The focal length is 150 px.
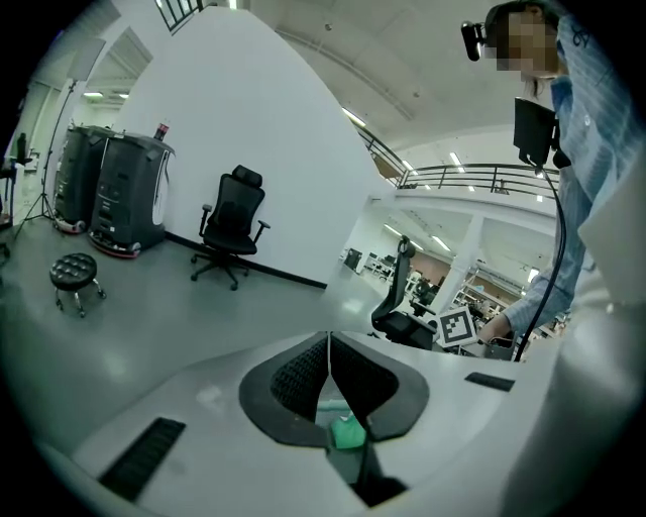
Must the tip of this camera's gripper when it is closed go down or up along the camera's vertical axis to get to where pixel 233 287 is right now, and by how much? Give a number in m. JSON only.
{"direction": "down", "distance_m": 0.229}

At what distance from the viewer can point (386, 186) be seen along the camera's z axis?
3.635m

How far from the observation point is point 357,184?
1992mm

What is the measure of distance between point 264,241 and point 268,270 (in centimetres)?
40.3

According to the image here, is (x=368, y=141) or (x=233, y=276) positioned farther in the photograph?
(x=368, y=141)

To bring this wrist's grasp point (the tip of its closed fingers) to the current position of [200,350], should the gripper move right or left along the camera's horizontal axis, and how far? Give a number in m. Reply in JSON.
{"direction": "left", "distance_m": 0.757}

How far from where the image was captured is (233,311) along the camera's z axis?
3.631ft

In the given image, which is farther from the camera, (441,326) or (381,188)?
(381,188)

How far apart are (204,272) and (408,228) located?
5871 millimetres

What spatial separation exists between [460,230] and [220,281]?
4881mm

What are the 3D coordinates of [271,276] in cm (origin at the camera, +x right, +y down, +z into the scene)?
(-78.3, 24.3, 200.5)

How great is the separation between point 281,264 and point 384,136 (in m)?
6.124

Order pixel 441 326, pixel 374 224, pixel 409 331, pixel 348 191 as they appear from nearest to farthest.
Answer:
1. pixel 441 326
2. pixel 409 331
3. pixel 348 191
4. pixel 374 224

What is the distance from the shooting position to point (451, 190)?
2.418 meters

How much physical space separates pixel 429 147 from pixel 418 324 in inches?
230.80

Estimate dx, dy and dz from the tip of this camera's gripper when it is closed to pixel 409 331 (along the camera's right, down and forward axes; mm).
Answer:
(582, 478, 852)

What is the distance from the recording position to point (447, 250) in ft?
14.850

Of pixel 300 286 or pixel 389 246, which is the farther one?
pixel 389 246

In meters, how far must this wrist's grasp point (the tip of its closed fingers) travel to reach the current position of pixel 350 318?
1.990

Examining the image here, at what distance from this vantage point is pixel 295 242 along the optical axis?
2008 millimetres

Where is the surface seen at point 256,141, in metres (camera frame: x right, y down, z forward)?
(-0.803, -1.323, 1.374)

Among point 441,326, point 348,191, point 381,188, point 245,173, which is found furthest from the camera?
point 381,188

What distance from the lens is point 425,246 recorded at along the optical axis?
16.875 ft

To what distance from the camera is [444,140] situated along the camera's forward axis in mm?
3249

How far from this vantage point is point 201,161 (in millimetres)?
1226

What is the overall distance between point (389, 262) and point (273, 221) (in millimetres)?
4988

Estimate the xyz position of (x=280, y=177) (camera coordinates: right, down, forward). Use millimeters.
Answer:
(-568, -968, 1632)
